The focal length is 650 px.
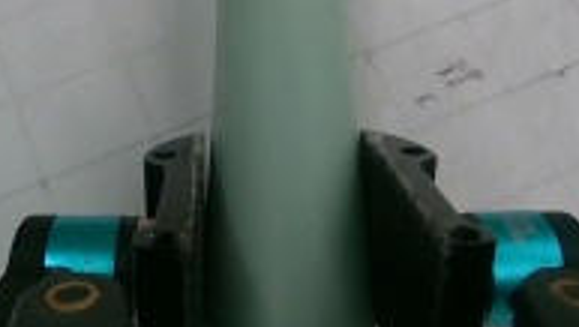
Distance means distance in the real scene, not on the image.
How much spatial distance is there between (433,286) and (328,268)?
1.3cm

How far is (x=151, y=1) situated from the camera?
0.466 feet

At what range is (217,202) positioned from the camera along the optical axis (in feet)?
0.279

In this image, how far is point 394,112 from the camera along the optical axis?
5.43 inches

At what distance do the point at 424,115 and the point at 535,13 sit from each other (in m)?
0.035

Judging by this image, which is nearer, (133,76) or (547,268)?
(547,268)

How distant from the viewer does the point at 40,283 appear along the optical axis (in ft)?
0.212

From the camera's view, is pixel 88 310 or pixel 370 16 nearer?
pixel 88 310

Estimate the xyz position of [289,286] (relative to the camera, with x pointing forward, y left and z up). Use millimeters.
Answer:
(77, 0, -14)

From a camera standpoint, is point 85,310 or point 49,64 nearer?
point 85,310

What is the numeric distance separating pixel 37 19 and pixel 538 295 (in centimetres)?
11.6

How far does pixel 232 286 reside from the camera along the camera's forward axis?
79 millimetres

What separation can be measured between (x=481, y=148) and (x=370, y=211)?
0.059 metres

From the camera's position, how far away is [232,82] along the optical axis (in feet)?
0.300

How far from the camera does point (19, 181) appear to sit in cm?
12.7

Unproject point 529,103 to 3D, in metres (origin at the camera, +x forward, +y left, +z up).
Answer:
(0.141, -0.049, 0.012)

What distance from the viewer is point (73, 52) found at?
137 millimetres

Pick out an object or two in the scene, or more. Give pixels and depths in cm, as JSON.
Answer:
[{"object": "handle", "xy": [286, 106], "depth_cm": 8.6}]
